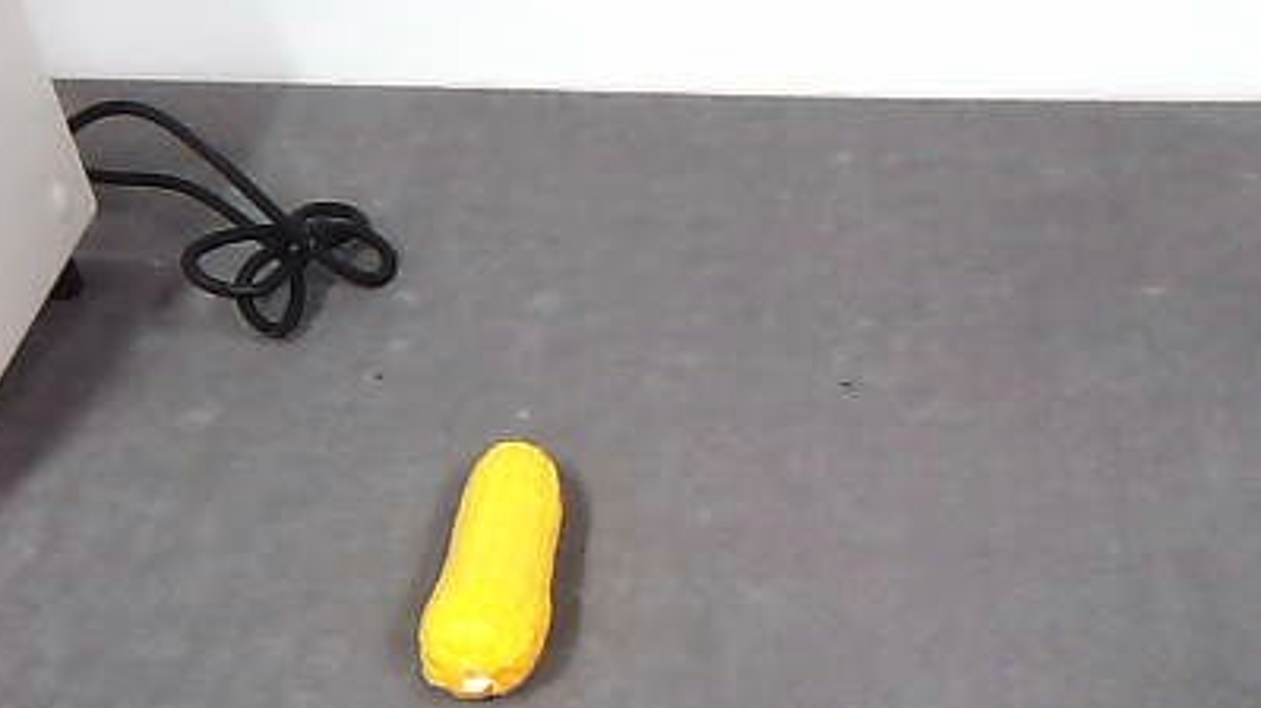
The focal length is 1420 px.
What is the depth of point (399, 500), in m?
0.613
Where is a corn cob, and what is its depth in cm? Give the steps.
Position in the image: (494, 570)
Edge pixels: (444, 559), (558, 584)
Size in the image = √((558 - 444)² + (584 - 559)²) = 117 px
True size ≈ 4.4 cm
Depth = focal length × true size / size in the image = 1420 × 4.4 / 117 = 53.4 cm
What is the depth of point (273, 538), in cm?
59.2
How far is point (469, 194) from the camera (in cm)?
78.8
